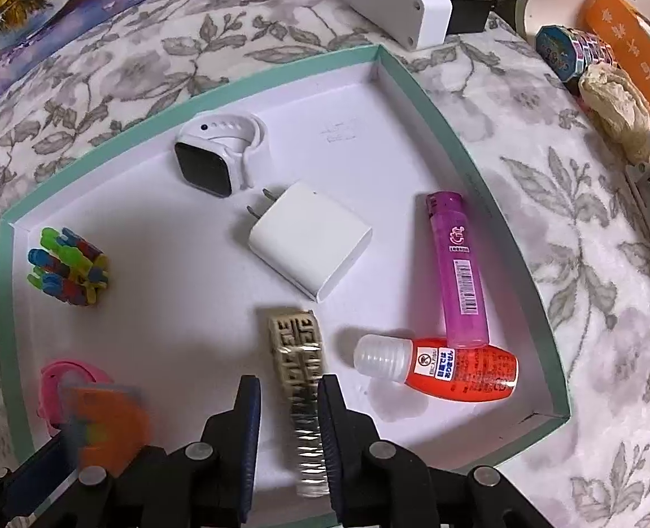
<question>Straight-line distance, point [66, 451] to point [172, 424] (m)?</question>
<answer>0.06 m.</answer>
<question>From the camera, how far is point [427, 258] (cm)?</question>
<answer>17 cm.</answer>
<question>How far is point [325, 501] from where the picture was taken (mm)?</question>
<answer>136 mm.</answer>
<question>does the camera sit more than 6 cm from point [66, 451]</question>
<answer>Yes.</answer>
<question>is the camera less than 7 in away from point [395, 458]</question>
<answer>Yes.</answer>
